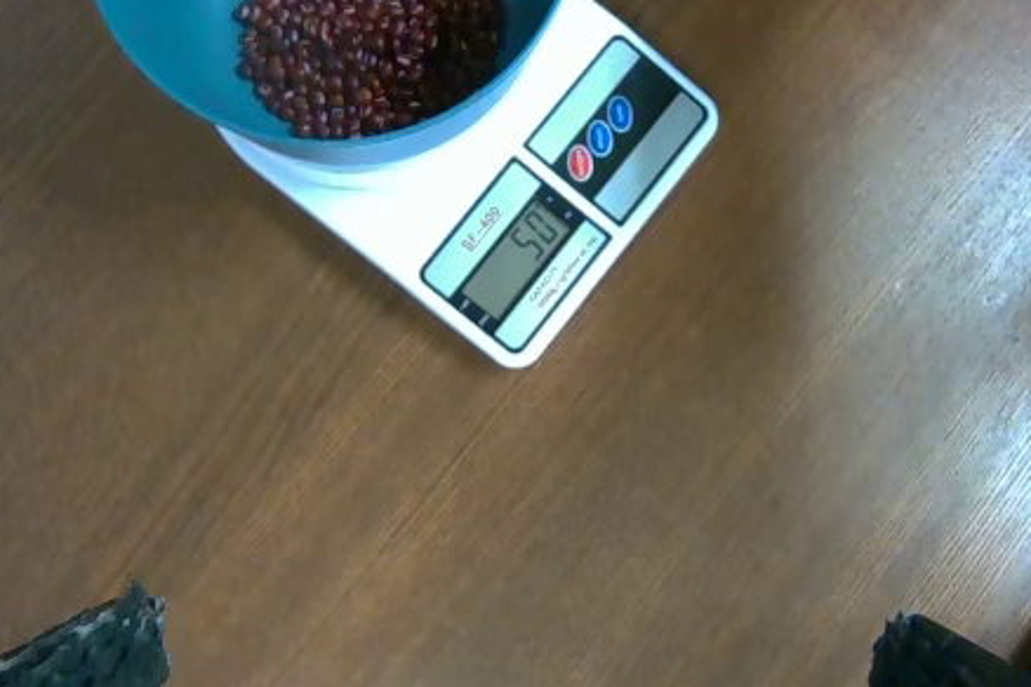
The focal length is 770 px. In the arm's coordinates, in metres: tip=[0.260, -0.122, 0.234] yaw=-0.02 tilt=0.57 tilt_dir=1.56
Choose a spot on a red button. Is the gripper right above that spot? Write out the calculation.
Red button: at (580, 163)
Where the gripper would land: (529, 521)
Gap right in the image ~ 0.021 m
Gap up in the image ~ 0.155 m
Image right, in the arm's axes = (cos(yaw), sin(yaw)) = (cos(-0.02), sin(-0.02)) = (1.000, -0.020)
Image up, in the arm's axes = (-sin(yaw), cos(yaw)) = (0.020, 1.000)
Move = gap right * image right + gap up * image up = 0.021 * (1.000, -0.020) + 0.155 * (0.020, 1.000) = (0.024, 0.155) m
New position = tip + move = (0.260, -0.122) + (0.024, 0.155) = (0.284, 0.033) m
Distance to move = sqrt(0.024**2 + 0.155**2) = 0.157 m
Lined up (within 0.02 m)? 0.157 >= 0.02, so no
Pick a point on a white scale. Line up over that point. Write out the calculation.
White scale: at (495, 222)
Where the gripper would land: (529, 521)
Gap right in the image ~ -0.016 m
Gap up in the image ~ 0.129 m
Image right, in the arm's axes = (cos(yaw), sin(yaw)) = (cos(-0.02), sin(-0.02)) = (1.000, -0.020)
Image up, in the arm's axes = (-sin(yaw), cos(yaw)) = (0.020, 1.000)
Move = gap right * image right + gap up * image up = -0.016 * (1.000, -0.020) + 0.129 * (0.020, 1.000) = (-0.013, 0.129) m
New position = tip + move = (0.260, -0.122) + (-0.013, 0.129) = (0.247, 0.007) m
Distance to move = sqrt((-0.013)**2 + 0.129**2) = 0.130 m
Lined up already (within 0.02 m)? 0.130 >= 0.02, so no
